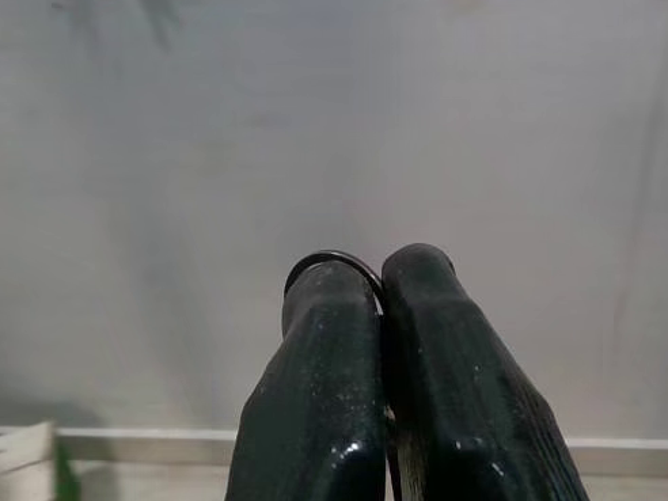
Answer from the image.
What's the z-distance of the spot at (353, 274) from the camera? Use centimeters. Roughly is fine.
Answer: 9
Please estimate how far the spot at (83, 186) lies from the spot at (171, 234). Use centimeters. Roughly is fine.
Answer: 14
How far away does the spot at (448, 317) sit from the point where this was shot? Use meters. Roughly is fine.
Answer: 0.07
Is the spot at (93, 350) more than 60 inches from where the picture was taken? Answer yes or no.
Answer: no
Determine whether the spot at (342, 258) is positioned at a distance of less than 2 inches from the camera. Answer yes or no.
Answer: no
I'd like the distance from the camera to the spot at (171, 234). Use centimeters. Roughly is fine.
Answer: 78
